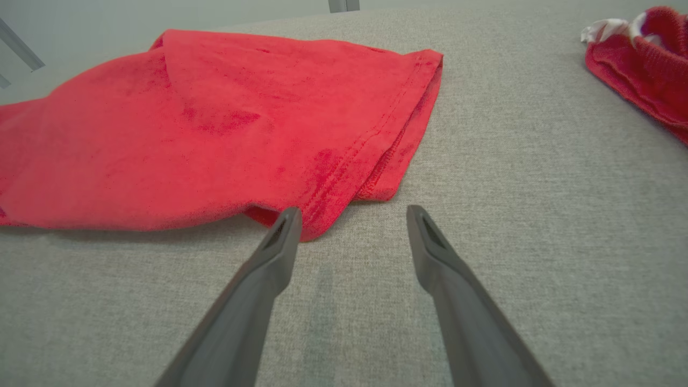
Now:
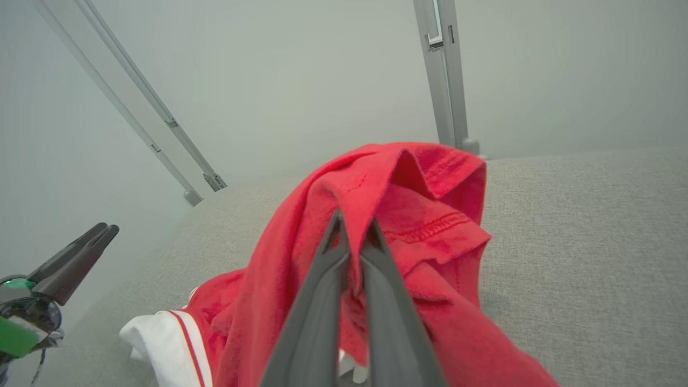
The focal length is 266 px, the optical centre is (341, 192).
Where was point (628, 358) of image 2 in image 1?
[476, 103]
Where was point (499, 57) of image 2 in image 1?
out of view
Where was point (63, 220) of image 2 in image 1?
out of view
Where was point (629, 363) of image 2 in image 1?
[477, 106]
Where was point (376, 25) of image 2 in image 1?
out of view
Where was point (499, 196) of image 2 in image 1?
[378, 19]
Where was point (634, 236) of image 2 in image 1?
[488, 33]
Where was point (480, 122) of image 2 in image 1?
out of view
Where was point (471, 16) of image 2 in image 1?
out of view
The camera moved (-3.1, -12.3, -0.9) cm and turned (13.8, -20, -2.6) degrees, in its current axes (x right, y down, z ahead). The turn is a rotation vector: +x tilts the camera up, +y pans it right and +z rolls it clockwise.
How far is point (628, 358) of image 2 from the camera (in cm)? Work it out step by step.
Match in image 1: (476, 103)
Lens distortion: too large to triangulate
Depth by eye ≈ 15.8 cm
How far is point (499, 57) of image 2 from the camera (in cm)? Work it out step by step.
Match in image 1: out of view, so can't triangulate
Depth by eye ≈ 52.1 cm
